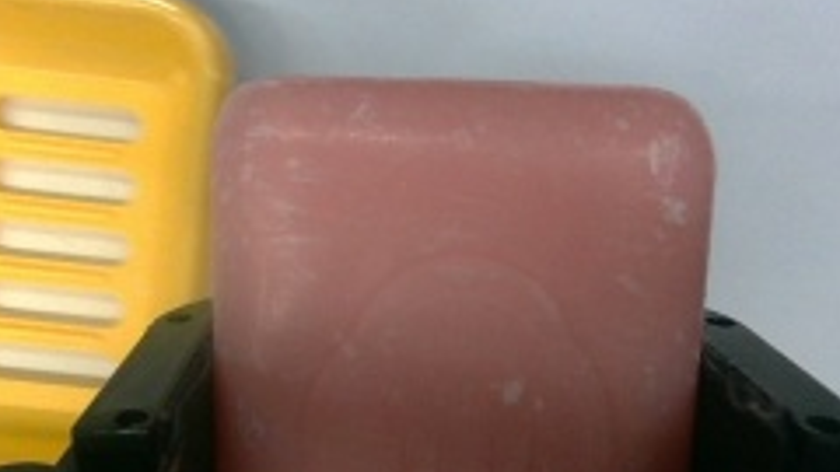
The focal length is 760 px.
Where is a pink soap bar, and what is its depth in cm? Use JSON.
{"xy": [463, 222], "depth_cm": 6.7}
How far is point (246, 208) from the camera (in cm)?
6.8
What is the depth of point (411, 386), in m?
0.068
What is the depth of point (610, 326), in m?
0.068
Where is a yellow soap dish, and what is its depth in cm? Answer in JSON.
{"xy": [36, 85], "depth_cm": 21.1}
